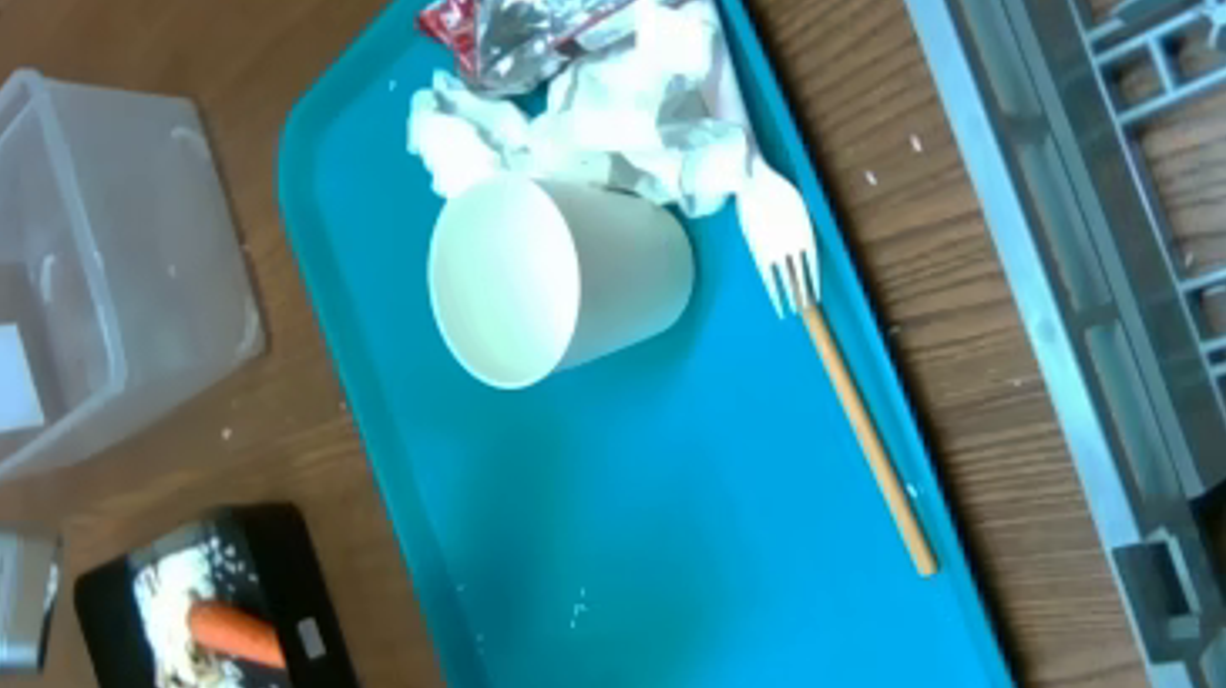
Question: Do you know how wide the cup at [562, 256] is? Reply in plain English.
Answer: About 6.7 cm across.

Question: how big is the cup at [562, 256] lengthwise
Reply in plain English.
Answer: 9.8 cm, roughly.

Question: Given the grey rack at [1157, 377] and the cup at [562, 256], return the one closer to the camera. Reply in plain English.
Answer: The grey rack, by the look of it.

